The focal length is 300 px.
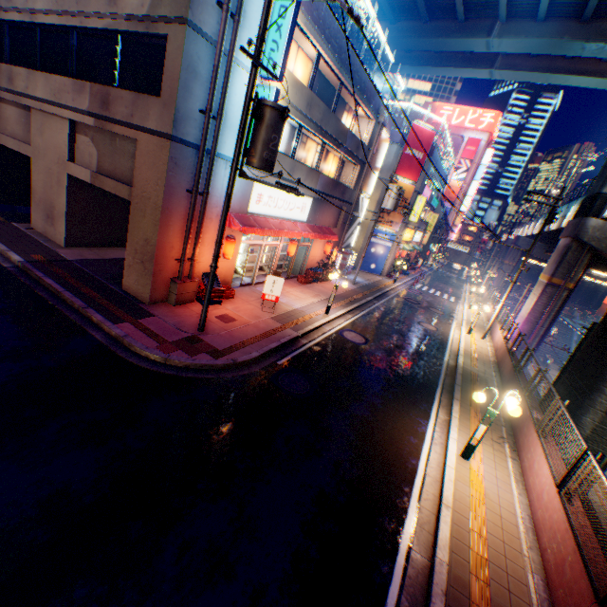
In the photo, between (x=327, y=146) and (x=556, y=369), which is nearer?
(x=327, y=146)

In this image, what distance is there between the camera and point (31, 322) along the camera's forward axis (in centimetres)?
867

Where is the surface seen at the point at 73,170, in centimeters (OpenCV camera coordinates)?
(-961, -557, 1268)

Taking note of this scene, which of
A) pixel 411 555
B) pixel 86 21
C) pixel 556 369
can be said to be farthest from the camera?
pixel 556 369

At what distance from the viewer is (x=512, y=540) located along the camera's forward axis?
252 inches

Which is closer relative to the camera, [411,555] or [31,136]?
[411,555]

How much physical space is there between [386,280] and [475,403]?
20.0 meters

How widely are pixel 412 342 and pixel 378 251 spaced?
622 inches

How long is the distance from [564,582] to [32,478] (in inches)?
363

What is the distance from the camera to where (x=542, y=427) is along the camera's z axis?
8.41 meters

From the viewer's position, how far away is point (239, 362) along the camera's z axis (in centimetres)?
958

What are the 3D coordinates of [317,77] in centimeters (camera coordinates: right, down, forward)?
(71, -1165, 1563)

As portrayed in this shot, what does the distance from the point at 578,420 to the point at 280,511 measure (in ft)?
36.1

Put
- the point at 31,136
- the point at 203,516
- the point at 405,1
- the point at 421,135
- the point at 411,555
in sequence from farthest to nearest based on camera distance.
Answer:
the point at 405,1 → the point at 421,135 → the point at 31,136 → the point at 411,555 → the point at 203,516

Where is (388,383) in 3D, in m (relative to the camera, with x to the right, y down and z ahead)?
(3.21, 3.03, 11.48)

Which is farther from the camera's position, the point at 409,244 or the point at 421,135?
the point at 409,244

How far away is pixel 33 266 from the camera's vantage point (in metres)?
11.4

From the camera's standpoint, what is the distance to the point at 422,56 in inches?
1410

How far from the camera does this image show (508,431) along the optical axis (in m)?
10.4

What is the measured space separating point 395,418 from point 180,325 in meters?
7.74

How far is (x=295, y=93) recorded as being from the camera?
13250 millimetres

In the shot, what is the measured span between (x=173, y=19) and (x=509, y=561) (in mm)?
15500

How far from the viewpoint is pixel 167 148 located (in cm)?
955
